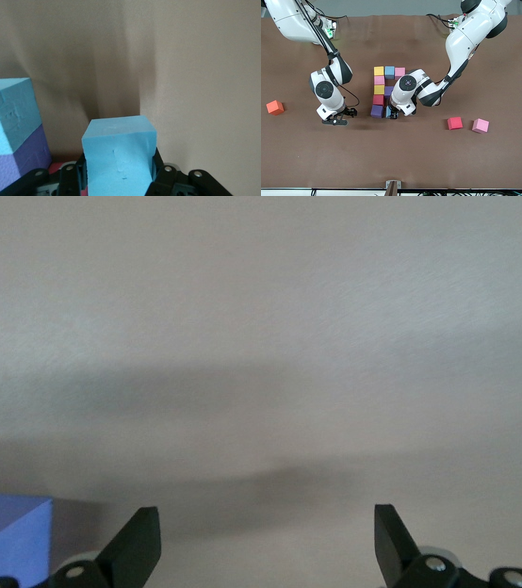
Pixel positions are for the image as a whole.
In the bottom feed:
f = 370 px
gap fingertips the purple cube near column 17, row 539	14.6 cm
